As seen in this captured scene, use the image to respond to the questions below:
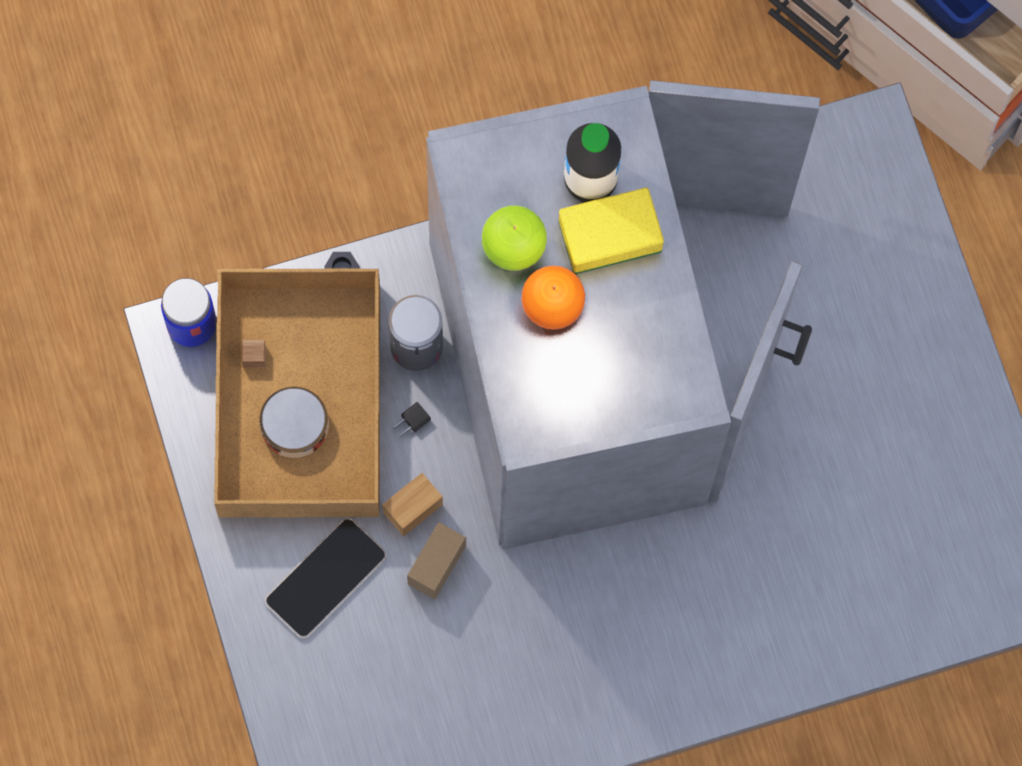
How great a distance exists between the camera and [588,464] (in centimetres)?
395.0

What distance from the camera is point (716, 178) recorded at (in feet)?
14.065

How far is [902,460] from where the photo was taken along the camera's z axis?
432.2 centimetres

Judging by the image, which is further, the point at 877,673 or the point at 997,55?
the point at 997,55

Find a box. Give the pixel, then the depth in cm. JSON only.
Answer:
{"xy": [436, 560], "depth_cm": 422.6}

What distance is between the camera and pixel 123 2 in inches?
212.16

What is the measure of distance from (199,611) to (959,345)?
134.3 cm

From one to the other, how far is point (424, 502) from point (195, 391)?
0.330 m

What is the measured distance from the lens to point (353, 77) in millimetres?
5361

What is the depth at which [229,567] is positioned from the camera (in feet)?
14.023

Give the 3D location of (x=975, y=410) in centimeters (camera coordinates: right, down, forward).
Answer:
(58.3, 3.5, 434.0)

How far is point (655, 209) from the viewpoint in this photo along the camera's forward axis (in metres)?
3.976

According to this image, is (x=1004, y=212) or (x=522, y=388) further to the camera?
(x=1004, y=212)

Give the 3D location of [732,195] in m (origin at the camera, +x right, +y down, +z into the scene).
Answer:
(0.278, -0.236, 4.344)

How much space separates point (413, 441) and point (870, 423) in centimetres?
57.3

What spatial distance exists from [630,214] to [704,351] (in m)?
0.178

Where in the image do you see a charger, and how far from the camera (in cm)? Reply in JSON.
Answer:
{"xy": [414, 418], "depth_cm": 431.1}

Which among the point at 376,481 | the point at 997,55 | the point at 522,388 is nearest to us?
the point at 522,388

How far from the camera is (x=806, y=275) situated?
4384mm
